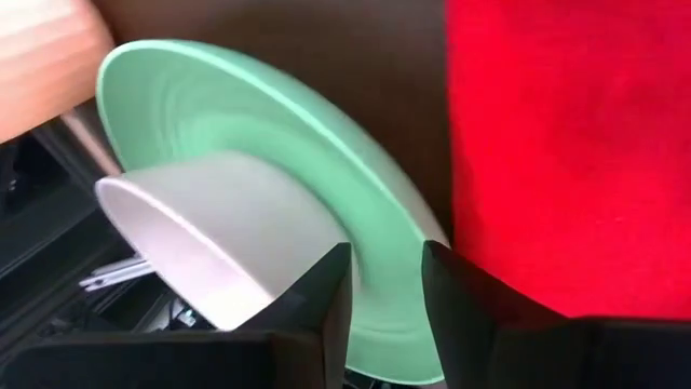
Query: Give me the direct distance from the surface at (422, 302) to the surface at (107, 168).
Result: Looks like 17.9 inches.
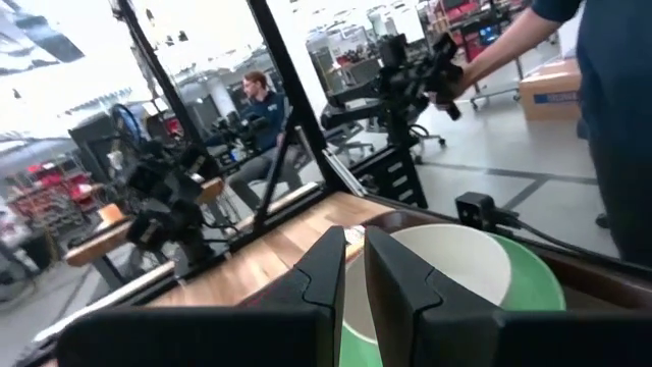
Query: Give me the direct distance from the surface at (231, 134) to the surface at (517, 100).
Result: Looks like 129.3 inches.
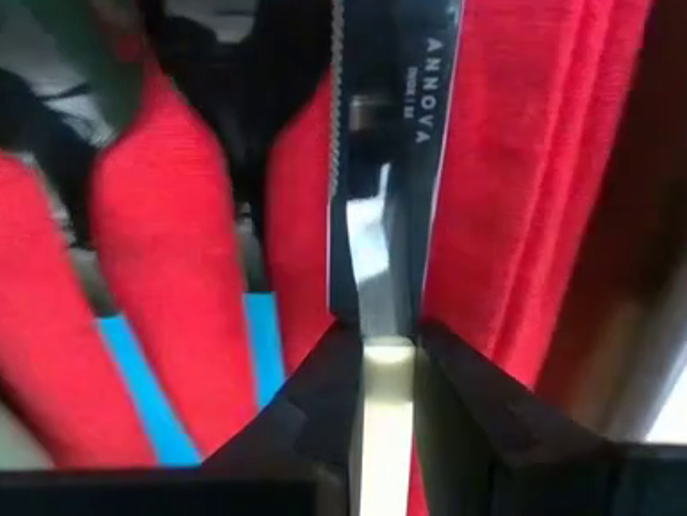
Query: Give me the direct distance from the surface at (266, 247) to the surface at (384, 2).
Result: Looks like 1.8 inches.
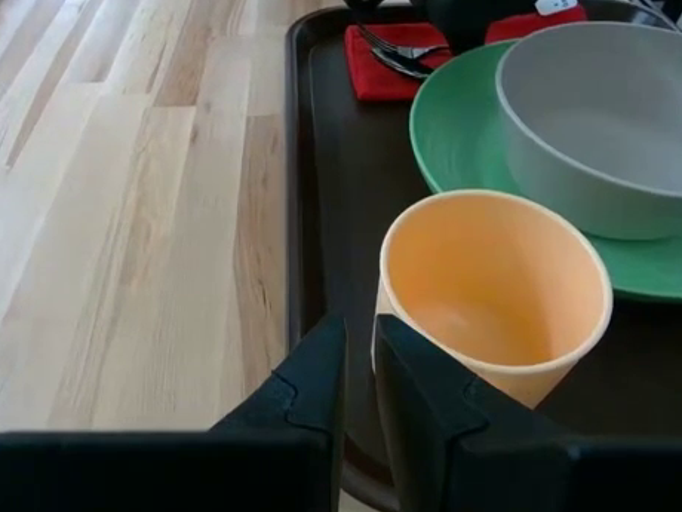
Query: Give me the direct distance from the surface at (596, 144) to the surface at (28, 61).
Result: Looks like 20.4 inches.
